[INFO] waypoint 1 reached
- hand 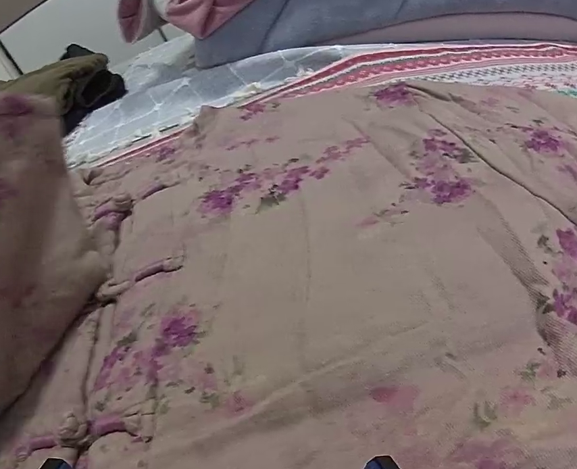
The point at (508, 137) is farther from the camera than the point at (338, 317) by 5.2 centimetres.
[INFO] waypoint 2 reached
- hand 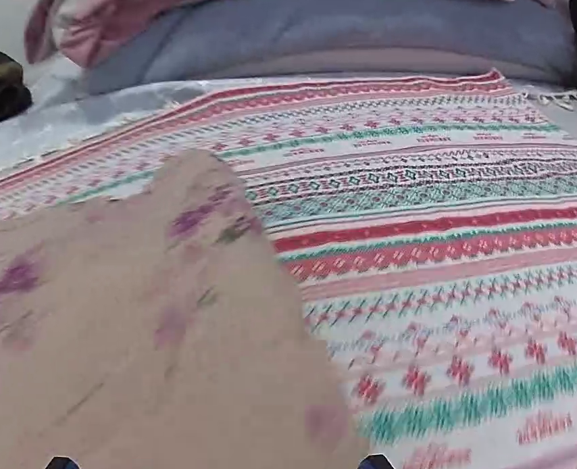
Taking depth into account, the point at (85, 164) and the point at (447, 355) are 45.8 centimetres apart.
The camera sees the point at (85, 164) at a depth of 48.0 centimetres.
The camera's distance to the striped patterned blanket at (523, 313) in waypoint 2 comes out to 25.1 centimetres.
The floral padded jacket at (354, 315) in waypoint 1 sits 17.5 centimetres from the camera.
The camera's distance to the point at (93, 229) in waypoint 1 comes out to 33.3 centimetres.
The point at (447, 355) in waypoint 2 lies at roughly 23.2 centimetres from the camera.
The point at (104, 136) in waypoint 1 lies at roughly 61.0 centimetres from the camera.
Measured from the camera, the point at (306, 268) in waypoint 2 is 29.8 centimetres away.
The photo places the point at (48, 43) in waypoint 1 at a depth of 160.9 centimetres.
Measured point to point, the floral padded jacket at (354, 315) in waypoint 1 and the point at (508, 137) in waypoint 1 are 15.7 centimetres apart.
